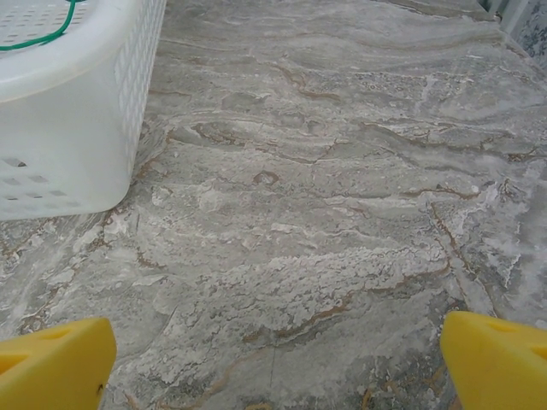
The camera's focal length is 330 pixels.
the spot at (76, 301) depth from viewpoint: 15.4 centimeters
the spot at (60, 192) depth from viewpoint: 14.9 centimeters
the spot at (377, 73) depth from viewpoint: 26.8 centimeters
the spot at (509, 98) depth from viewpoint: 24.9 centimeters
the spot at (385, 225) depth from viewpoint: 18.1 centimeters
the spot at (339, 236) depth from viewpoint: 17.6 centimeters
